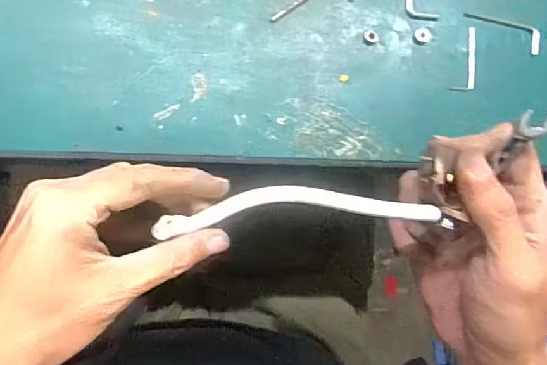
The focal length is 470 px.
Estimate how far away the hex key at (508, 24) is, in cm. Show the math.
Edges: (464, 12), (538, 55)
Actual span ≈ 5.9 cm
Span in the image = sqrt((538 - 464)^2 + (55 - 12)^2) = 86 px
Distance = focal length * actual span / span in the image = 470 * 5.9 / 86 = 32.2 cm
